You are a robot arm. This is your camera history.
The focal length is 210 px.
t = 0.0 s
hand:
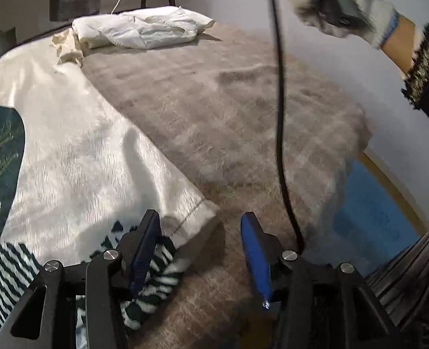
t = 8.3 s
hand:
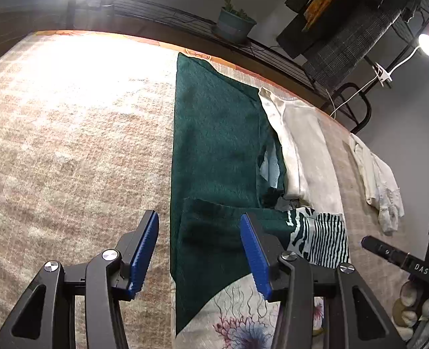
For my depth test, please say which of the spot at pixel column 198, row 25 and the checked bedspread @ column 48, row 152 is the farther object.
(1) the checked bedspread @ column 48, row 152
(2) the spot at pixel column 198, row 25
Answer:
(2) the spot at pixel column 198, row 25
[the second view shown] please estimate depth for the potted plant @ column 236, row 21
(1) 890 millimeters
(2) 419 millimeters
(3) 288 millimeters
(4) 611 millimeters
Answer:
(4) 611 millimeters
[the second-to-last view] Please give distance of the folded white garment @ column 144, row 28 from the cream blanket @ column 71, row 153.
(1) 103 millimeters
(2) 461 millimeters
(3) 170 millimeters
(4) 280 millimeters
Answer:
(4) 280 millimeters
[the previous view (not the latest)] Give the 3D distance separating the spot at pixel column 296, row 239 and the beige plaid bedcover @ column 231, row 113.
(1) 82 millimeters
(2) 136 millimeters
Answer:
(2) 136 millimeters
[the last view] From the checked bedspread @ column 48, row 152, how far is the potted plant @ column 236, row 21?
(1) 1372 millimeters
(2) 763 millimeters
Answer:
(2) 763 millimeters
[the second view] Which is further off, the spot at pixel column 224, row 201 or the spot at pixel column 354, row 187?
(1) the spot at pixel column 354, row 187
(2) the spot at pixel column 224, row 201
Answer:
(1) the spot at pixel column 354, row 187
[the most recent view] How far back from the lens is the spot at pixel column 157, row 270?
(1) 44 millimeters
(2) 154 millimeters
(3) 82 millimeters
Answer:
(2) 154 millimeters
